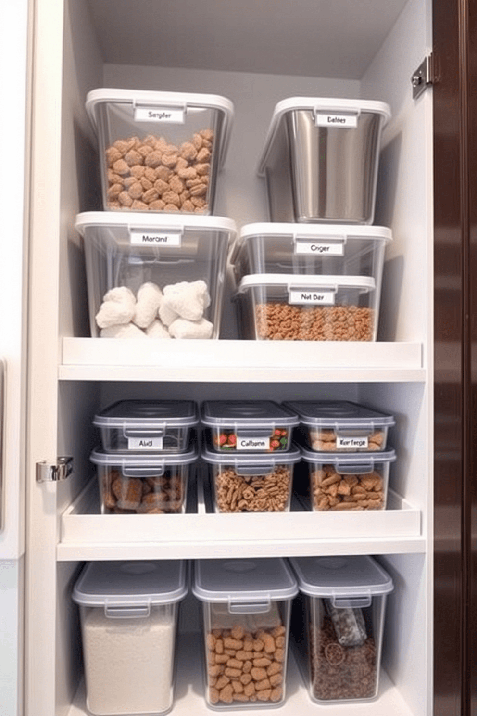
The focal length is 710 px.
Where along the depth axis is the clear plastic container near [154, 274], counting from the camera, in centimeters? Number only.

99.6

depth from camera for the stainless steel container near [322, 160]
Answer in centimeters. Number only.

101.6

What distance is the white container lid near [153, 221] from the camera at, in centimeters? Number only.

96.1

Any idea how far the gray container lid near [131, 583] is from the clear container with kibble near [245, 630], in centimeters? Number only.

17.5

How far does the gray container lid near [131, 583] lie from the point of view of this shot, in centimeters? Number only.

102.0

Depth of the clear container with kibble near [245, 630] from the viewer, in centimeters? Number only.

99.3

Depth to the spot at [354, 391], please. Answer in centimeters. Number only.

129.8

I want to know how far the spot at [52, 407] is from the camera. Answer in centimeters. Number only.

91.5

